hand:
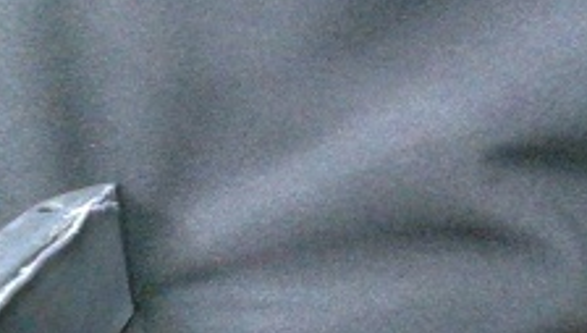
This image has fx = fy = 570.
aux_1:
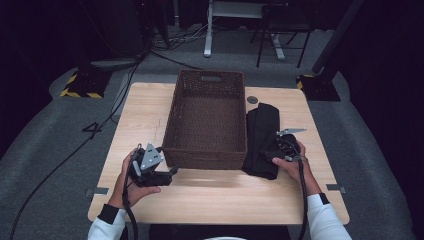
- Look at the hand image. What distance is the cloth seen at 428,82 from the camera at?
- 9.4 centimeters
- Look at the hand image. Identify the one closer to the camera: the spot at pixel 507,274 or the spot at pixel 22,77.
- The spot at pixel 507,274
